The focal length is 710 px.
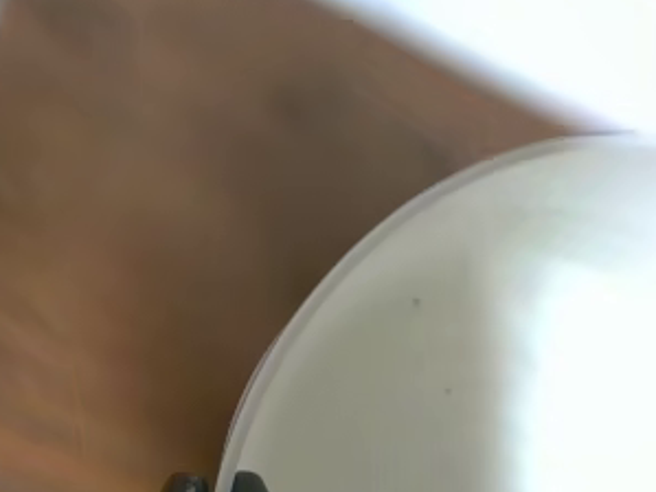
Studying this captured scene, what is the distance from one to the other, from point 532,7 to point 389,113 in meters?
0.097

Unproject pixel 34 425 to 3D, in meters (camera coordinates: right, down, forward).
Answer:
(-0.116, 0.071, 0.264)

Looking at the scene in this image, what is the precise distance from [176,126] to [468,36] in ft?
0.649

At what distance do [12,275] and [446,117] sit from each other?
271mm

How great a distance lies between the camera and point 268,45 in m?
0.404

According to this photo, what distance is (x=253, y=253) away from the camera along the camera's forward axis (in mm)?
343

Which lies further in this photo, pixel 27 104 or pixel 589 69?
pixel 589 69

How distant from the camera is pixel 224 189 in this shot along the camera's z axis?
35.0 centimetres

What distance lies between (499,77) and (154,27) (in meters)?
0.221

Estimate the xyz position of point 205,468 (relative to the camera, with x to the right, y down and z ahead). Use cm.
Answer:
(-5.1, 9.3, 28.9)

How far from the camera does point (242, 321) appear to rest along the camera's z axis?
12.81 inches

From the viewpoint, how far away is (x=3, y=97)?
316 mm

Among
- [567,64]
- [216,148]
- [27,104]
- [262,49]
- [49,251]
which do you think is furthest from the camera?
[567,64]

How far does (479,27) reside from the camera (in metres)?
0.445

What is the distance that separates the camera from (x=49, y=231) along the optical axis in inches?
11.80

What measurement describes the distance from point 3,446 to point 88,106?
16.6 centimetres

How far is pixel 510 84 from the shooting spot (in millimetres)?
476

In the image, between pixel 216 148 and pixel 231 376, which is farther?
pixel 216 148

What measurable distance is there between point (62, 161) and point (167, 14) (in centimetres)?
11.3

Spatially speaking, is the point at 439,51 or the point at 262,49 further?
the point at 439,51

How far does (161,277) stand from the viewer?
12.42 inches

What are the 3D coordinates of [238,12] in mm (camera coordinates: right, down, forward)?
(-52, -132, 404)

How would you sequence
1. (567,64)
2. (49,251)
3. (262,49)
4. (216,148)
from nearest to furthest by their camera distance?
(49,251) < (216,148) < (262,49) < (567,64)
